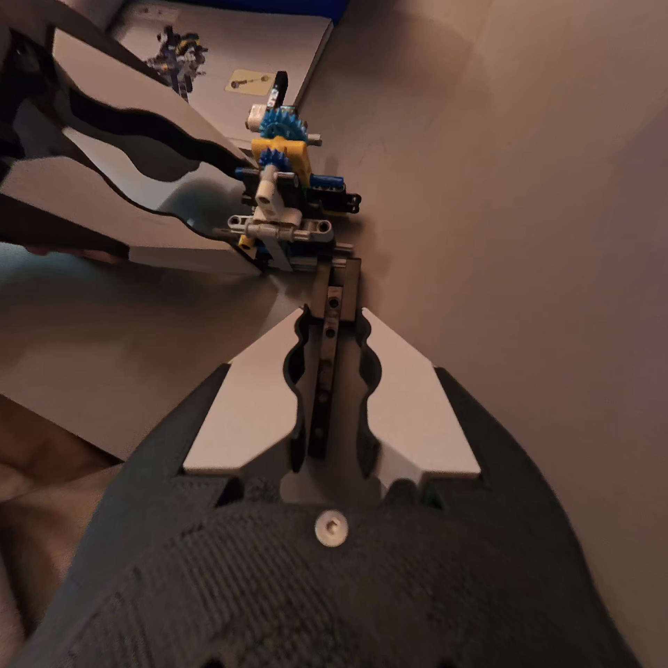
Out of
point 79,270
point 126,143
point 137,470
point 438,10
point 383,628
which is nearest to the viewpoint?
point 383,628

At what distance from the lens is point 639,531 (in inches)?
4.81

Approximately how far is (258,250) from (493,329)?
0.446ft

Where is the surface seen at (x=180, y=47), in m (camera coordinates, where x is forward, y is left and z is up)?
(0.224, 0.123, 0.229)

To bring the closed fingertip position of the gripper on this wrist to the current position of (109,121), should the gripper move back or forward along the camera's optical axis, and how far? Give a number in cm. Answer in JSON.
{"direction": "back", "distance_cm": 2.2}

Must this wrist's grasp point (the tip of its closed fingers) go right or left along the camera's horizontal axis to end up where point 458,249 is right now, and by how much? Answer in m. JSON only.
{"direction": "right", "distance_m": 0.072}

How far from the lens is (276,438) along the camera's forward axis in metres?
0.069

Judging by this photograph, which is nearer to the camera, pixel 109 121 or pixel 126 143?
pixel 109 121

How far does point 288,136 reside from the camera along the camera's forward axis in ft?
0.411

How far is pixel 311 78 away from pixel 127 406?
255 millimetres

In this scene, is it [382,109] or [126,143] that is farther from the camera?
[382,109]

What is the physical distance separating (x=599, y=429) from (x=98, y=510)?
0.190 metres

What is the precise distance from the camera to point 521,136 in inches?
6.92

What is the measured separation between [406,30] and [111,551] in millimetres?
321

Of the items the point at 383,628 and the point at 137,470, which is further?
the point at 137,470

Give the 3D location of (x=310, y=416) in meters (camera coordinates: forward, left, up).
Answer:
(0.148, 0.012, -0.044)

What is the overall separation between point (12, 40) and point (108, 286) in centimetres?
11.2

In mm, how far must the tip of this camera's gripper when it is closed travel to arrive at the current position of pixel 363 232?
55

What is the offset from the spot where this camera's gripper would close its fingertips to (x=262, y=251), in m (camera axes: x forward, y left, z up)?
(0.006, 0.041, 0.032)

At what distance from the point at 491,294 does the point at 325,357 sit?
9.8 cm

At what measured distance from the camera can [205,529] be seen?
49mm

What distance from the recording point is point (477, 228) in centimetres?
16.4

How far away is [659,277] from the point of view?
14.7cm

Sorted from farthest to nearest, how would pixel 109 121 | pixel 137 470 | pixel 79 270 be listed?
pixel 79 270, pixel 109 121, pixel 137 470

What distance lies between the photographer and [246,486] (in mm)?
61

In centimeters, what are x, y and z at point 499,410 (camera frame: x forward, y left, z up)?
(14.0, -8.3, -3.8)

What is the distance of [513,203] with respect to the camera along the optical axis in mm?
166
